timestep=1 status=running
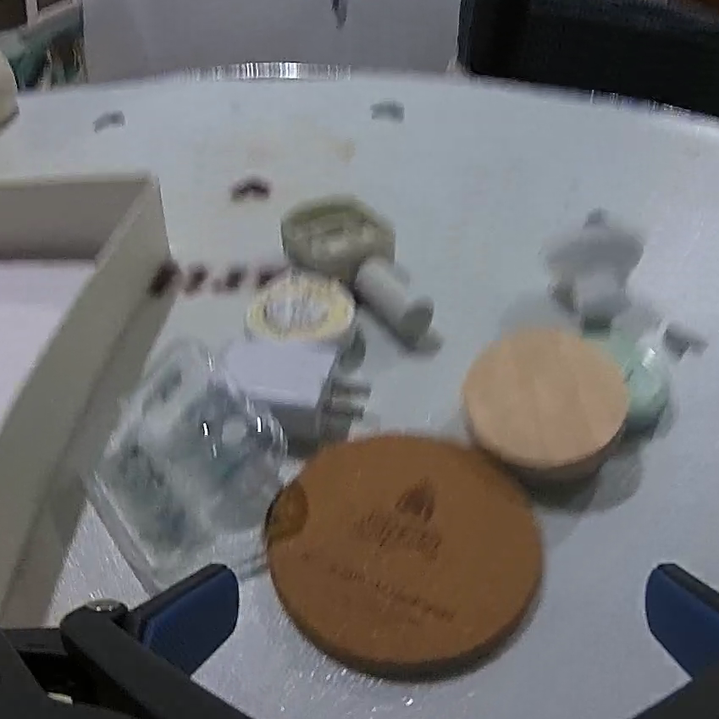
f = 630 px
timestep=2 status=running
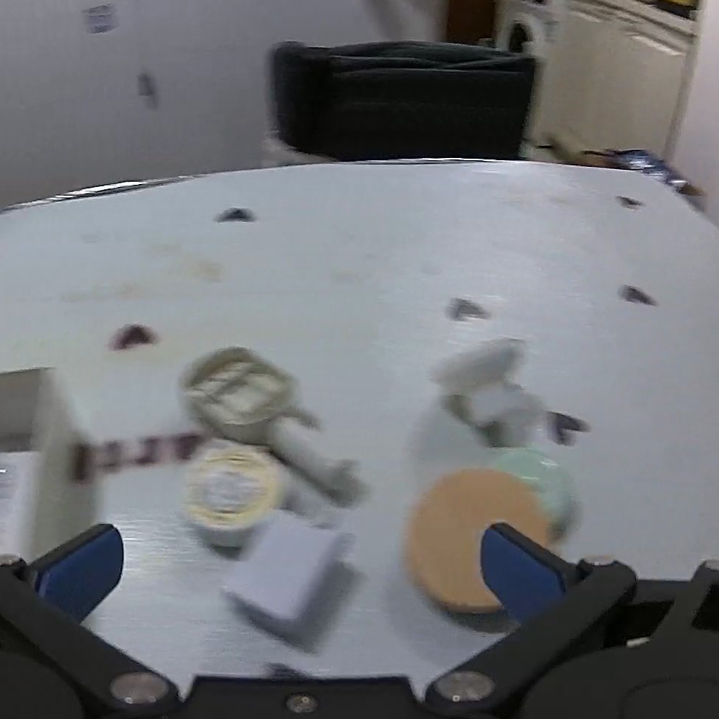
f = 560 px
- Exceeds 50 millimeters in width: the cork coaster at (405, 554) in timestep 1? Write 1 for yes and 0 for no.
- 1
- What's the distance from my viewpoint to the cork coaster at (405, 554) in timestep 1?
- Estimated at 214 millimeters.
